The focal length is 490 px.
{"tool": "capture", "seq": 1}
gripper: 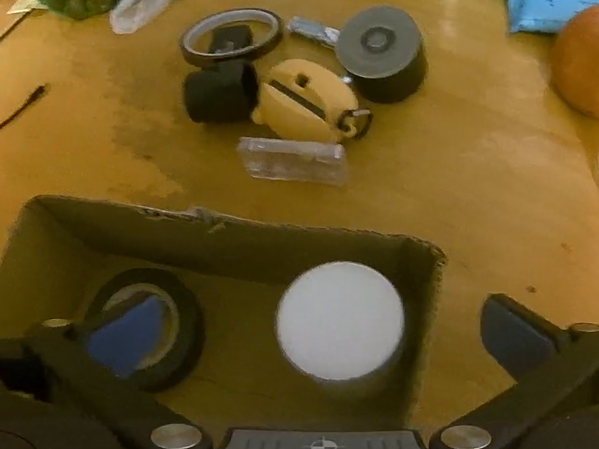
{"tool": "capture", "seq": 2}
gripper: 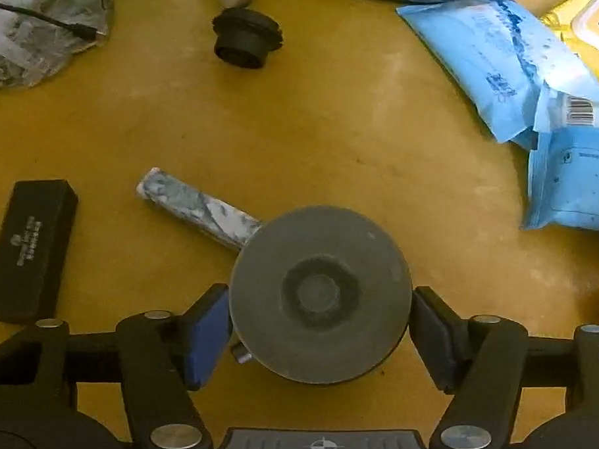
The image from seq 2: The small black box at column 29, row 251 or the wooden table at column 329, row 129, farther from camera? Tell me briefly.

The wooden table is the more distant one.

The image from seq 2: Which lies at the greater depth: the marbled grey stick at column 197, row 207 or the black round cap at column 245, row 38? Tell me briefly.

the black round cap

